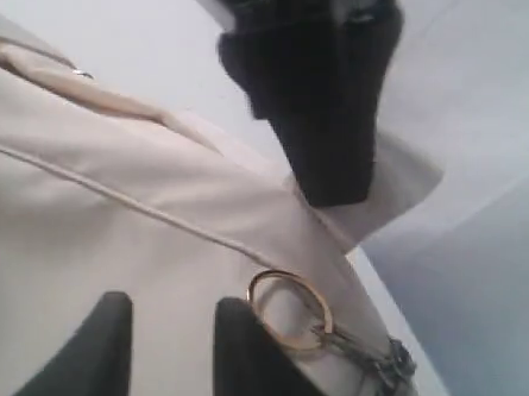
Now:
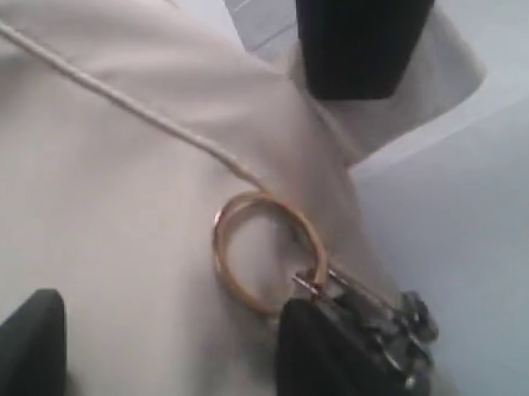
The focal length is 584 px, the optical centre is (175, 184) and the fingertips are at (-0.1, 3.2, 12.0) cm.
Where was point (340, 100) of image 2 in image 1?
[331, 206]
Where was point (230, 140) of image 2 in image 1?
[252, 241]
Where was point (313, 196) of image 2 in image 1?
[317, 276]
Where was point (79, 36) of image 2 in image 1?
[143, 183]
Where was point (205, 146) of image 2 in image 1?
[235, 247]
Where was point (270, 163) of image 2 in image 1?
[283, 255]
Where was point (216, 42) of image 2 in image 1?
[241, 173]
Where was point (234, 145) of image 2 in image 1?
[256, 244]
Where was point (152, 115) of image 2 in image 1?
[197, 230]
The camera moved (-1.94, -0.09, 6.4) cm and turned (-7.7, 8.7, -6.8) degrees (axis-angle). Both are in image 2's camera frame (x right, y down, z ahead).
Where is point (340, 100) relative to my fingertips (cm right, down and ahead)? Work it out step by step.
In image 1: (331, 206)
Lens distortion: small
Without the rotation = (331, 206) rotated by (7.7, -8.7, 6.8) degrees = (240, 141)
Shift in x = 240 − 340 = -100 px
Pixels from centre = 240 − 175 = 65 px
Depth = (focal length × move right − pixels from centre × move ahead) / shift = (584 × (-1.94) − 65 × 6.4) / (-100) = (-1132.96 − 416) / (-100) = -1548.96 / (-100) = 15.5 cm
Right of the camera = (x − centre x) × depth / focal length = (340 − 175) × 15.5 / 584 = 4.4 cm
Down from the camera = (y − centre y) × depth / focal length = (100 − 184) × 15.5 / 584 = -2.2 cm
From the fingertips = (right, down, depth) − fingertips = (4.4, -2.2, 15.5) − (-0.1, 3.2, 12.0) = (4.5, -5.4, 3.5) cm
Would the fingertips close on that exact spot? no
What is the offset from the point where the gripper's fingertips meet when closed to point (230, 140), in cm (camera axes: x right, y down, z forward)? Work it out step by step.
In image 1: (252, 241)
Lens distortion: small
Without the rotation = (252, 241) rotated by (7.7, -8.7, 6.8) degrees = (160, 166)
Shift in x = 160 − 230 = -70 px
Pixels from centre = 160 − 175 = -15 px
Depth = (focal length × move right − pixels from centre × move ahead) / shift = (584 × (-1.94) − (-15) × 6.4) / (-70) = (-1132.96 − (-96)) / (-70) = -1036.96 / (-70) = 14.8 cm
Right of the camera = (x − centre x) × depth / focal length = (230 − 175) × 14.8 / 584 = 1.4 cm
Down from the camera = (y − centre y) × depth / focal length = (140 − 184) × 14.8 / 584 = -1.1 cm
From the fingertips = (right, down, depth) − fingertips = (1.4, -1.1, 14.8) − (-0.1, 3.2, 12.0) = (1.5, -4.3, 2.8) cm
Would the fingertips close on that exact spot? no
